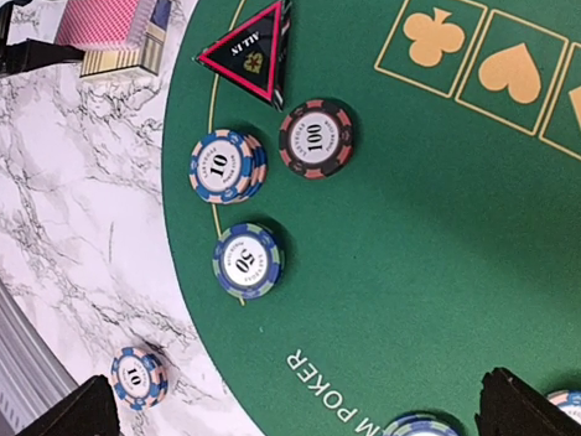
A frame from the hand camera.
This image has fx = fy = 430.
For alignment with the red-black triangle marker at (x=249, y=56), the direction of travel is left.
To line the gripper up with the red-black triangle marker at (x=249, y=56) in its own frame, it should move 0.026 m to the left and 0.053 m up.
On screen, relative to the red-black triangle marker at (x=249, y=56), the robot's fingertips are lower.
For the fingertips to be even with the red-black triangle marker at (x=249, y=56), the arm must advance 0.180 m.
